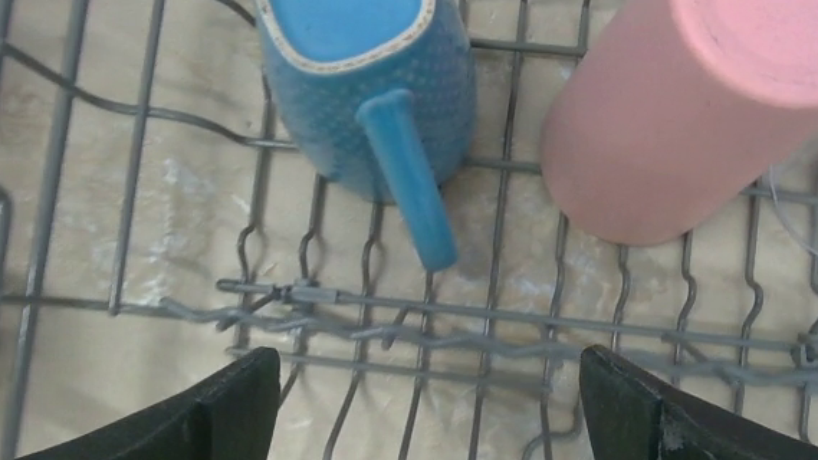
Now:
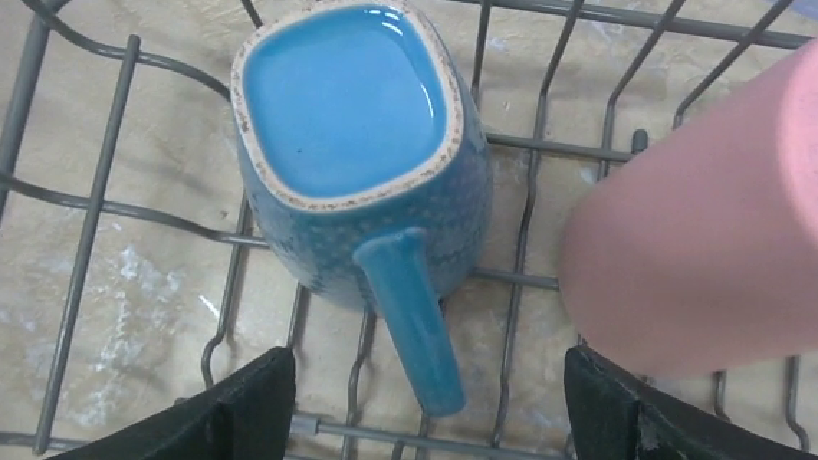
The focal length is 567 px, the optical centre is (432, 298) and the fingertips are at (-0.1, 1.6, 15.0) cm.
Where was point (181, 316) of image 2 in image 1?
[218, 213]
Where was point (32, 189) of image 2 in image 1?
[90, 97]
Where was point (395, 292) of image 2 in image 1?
[392, 149]
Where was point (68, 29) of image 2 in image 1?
out of view
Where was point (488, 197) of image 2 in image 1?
[473, 91]
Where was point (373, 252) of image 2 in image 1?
[370, 111]
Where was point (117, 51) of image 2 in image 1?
out of view
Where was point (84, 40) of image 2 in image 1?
out of view
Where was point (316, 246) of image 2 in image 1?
[326, 109]
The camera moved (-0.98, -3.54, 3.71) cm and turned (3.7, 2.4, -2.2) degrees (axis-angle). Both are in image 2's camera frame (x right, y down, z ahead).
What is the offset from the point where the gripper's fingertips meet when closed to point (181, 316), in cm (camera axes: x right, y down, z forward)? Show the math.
In image 1: (218, 213)
Lens distortion: small
Corrected for the turn = (218, 213) rotated by (-3.7, -2.4, 2.2) degrees = (195, 240)
Disparity in y = 240 - 316 = -76 px
Pixels from centre = 240 - 298 = -58 px
Depth = (focal length * move down - pixels from centre * move ahead) / disparity = (567 * (-3.54) - (-58) * 3.71) / (-76) = (-2007.18 - (-215.18)) / (-76) = -1792 / (-76) = 23.6 cm
Right of the camera = (x - centre x) * depth / focal length = (181 - 432) * 23.6 / 567 = -10.4 cm
Down from the camera = (y - centre y) * depth / focal length = (316 - 298) * 23.6 / 567 = 0.7 cm
From the fingertips = (right, down, depth) - fingertips = (-10.4, 0.7, 23.6) - (-0.1, 1.6, 15.0) = (-10.3, -0.9, 8.6) cm
If I closed now, would that point be between the fingertips? no
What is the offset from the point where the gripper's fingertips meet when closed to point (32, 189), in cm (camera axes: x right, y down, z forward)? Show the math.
In image 1: (90, 97)
Lens distortion: small
Corrected for the turn = (90, 97) rotated by (-3.7, -2.4, 2.2) degrees = (72, 119)
Disparity in y = 119 - 189 = -70 px
Pixels from centre = 119 - 298 = -179 px
Depth = (focal length * move down - pixels from centre * move ahead) / disparity = (567 * (-3.54) - (-179) * 3.71) / (-70) = (-2007.18 - (-664.09)) / (-70) = -1343.09 / (-70) = 19.2 cm
Right of the camera: about -13.7 cm
Down from the camera: about -3.8 cm
From the fingertips = (right, down, depth) - fingertips = (-13.7, -3.8, 19.2) - (-0.1, 1.6, 15.0) = (-13.6, -5.4, 4.2) cm
If I closed now, would that point be between the fingertips? no
